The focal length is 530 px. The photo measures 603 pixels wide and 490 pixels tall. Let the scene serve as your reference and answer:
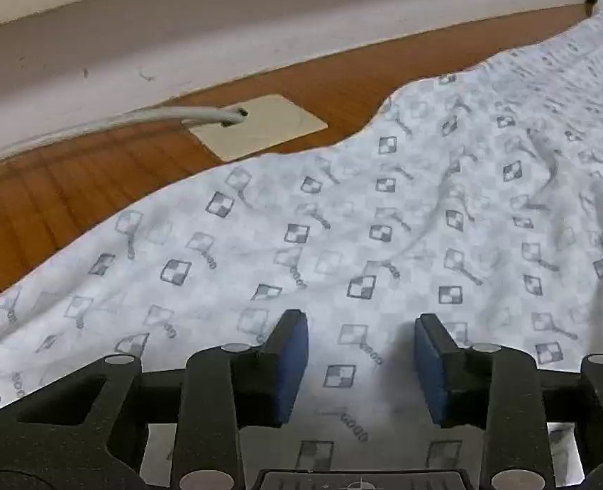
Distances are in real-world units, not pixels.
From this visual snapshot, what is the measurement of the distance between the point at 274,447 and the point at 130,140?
211mm

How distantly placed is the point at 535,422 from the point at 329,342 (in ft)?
0.290

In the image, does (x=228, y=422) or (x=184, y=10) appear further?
(x=184, y=10)

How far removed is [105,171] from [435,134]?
6.67 inches

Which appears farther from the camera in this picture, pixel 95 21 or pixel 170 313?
pixel 95 21

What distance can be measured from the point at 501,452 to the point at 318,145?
23.3 centimetres

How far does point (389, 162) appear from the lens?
229 millimetres

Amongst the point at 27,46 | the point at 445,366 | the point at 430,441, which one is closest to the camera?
the point at 445,366

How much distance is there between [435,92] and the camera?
0.894ft

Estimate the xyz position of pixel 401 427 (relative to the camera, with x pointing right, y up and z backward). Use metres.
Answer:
(0.025, -0.048, -0.132)

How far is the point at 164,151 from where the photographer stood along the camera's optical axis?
10.92 inches

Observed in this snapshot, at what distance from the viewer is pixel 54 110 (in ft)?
0.913

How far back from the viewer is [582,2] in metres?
0.634

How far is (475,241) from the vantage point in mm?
187

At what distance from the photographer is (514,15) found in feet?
1.704

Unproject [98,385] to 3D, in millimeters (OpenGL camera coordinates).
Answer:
(-37, -26, -91)

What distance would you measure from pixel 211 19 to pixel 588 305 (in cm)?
27.4

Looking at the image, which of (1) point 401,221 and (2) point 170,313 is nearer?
(2) point 170,313

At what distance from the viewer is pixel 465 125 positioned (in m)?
0.259

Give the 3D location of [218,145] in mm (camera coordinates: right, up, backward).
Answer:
(-45, 53, -282)

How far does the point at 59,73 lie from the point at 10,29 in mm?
40

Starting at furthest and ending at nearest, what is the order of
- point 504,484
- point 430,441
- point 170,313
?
1. point 170,313
2. point 430,441
3. point 504,484

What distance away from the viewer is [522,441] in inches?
2.73
